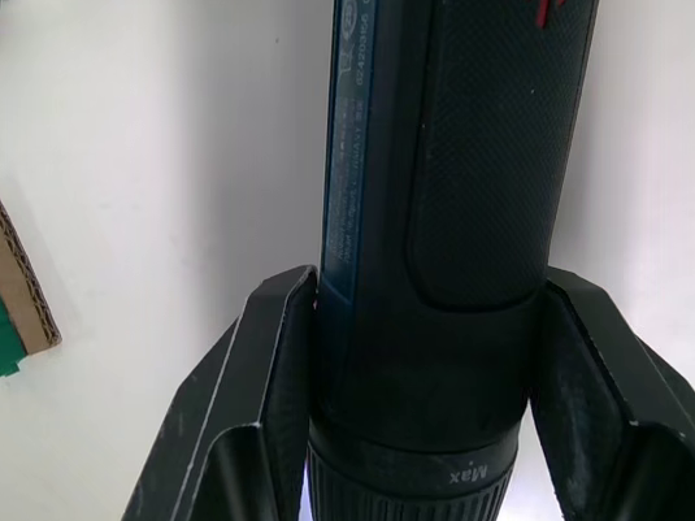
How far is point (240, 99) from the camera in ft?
0.39

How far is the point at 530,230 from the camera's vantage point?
7.1 cm

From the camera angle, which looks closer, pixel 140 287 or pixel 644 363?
pixel 644 363

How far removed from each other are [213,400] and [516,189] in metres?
0.05

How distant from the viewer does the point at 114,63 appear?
0.422 ft

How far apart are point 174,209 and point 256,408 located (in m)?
0.09

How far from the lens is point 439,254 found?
0.07 m

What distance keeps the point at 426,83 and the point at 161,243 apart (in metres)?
0.10

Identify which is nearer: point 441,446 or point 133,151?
point 441,446

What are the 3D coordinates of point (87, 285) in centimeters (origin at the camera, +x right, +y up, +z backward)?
(-7.5, -0.7, -15.2)

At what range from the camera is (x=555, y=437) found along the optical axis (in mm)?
76

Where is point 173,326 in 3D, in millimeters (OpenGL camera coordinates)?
(-48, -18, -145)

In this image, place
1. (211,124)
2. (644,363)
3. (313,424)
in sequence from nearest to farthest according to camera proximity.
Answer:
(644,363), (313,424), (211,124)

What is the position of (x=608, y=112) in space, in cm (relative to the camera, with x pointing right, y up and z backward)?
(5.0, 2.9, -9.4)

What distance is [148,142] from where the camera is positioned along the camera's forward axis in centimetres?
13.1

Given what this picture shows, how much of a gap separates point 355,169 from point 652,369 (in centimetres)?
4.7

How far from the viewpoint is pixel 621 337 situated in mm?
67

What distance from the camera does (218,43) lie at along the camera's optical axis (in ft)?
0.38

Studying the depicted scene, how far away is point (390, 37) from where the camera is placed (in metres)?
0.06

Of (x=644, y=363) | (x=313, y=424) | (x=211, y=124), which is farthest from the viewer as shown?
(x=211, y=124)

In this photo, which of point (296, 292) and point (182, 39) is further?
point (182, 39)

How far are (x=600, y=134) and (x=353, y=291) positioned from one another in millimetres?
60
